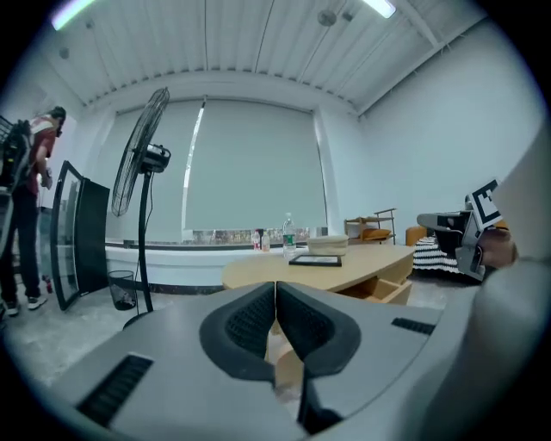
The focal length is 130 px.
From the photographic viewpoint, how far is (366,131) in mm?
2083

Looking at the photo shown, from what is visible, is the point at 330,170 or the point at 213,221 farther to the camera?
the point at 330,170

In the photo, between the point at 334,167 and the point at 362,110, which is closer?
the point at 334,167

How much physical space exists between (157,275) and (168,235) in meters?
0.459

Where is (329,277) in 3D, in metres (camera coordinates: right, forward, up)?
(0.165, 0.352, -0.183)

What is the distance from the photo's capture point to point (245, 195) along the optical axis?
5.093 ft

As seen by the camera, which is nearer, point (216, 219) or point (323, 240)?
point (323, 240)

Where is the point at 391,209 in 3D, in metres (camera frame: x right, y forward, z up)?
(1.686, 1.504, 0.097)

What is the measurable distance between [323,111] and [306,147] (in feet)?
2.715

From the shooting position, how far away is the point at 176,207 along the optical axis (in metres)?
1.324

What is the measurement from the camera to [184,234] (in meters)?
1.342

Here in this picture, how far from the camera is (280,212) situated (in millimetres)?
1643

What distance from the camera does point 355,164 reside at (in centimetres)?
183.7

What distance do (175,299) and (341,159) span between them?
269.4 cm

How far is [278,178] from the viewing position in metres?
1.692

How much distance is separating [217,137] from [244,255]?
1.564m

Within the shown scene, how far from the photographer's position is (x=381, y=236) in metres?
1.379
